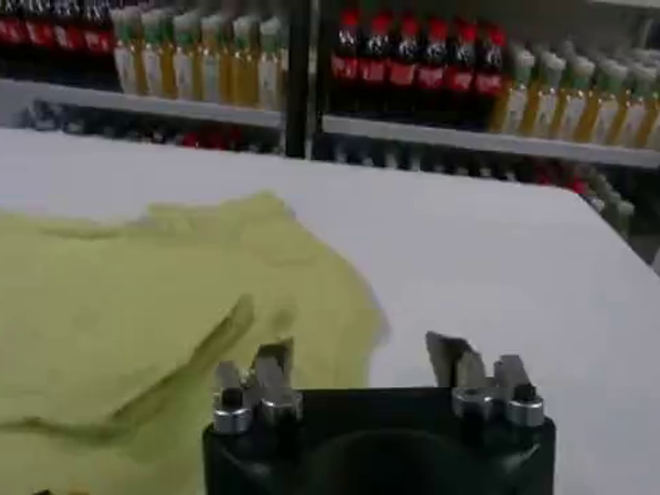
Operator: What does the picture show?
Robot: A robot gripper is over a white table with a yellow-green piece of fabric on it, with shelves of bottled drinks behind.
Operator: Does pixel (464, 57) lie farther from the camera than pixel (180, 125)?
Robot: no
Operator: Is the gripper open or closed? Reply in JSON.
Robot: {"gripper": "open"}
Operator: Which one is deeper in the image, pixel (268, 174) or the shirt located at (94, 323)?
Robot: pixel (268, 174)
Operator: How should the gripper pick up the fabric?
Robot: Pinch a raised fold and lift gently.
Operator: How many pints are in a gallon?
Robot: There are 8 pints in a gallon.
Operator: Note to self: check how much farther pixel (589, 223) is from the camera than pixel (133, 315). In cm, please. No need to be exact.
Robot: 22
